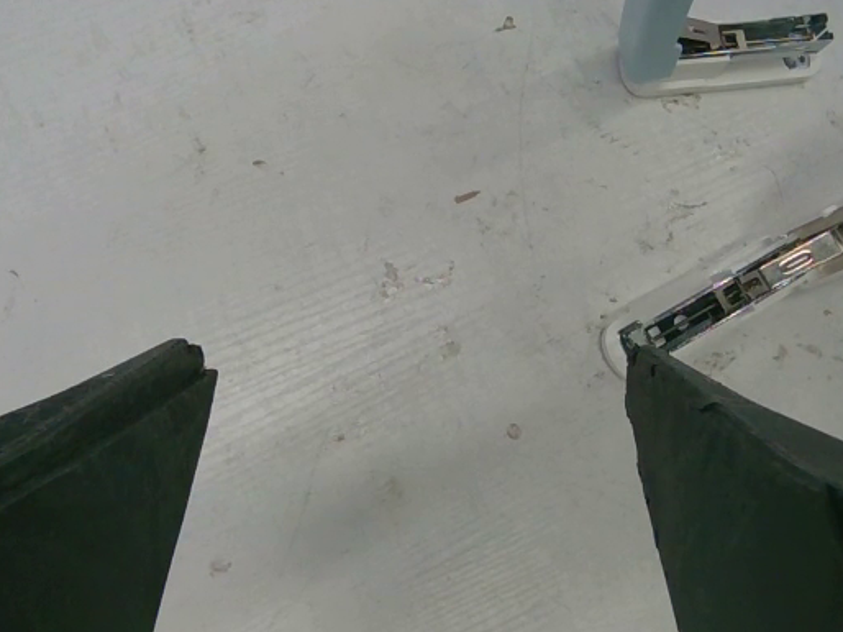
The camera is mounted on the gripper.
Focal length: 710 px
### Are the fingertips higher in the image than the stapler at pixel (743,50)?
No.

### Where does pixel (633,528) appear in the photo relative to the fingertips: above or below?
Pixel (633,528) appears below the fingertips in the photo.

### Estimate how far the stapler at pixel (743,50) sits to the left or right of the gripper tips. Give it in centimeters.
Approximately 14.9 cm to the right.

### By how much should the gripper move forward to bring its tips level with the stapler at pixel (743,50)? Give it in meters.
Roughly 0.218 m.

